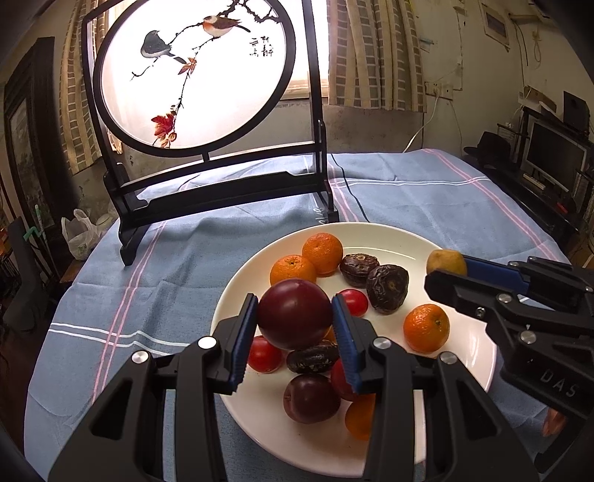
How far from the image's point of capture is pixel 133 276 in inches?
10.74

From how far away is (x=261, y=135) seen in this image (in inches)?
36.52

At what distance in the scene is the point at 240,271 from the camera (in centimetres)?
22.3

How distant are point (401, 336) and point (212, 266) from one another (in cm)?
23.6

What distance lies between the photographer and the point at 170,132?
0.865 feet

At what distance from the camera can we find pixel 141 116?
234 millimetres

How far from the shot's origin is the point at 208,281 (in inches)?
10.39

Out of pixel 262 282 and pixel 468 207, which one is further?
pixel 468 207

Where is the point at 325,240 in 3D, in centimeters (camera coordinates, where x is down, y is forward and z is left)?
(-0.3, 23.6, -3.3)

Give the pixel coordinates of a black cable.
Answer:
(349, 189)

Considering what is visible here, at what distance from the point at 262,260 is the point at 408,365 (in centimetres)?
19.2

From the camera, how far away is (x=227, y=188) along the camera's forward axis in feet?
1.108

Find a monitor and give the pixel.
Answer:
(553, 152)

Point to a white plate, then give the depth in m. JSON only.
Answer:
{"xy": [394, 237], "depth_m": 0.250}

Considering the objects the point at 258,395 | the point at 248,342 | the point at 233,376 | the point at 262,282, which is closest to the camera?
the point at 233,376

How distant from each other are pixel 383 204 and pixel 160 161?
1.060 metres

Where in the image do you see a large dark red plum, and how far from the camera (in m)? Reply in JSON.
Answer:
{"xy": [295, 313], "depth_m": 0.103}

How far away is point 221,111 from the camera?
0.878 ft

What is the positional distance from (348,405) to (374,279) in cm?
11.1

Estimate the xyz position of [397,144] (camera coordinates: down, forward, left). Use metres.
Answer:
(-0.490, 0.960, -0.509)

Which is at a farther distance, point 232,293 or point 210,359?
point 232,293

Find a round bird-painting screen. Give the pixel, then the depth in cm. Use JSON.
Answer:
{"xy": [193, 74], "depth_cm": 22.3}
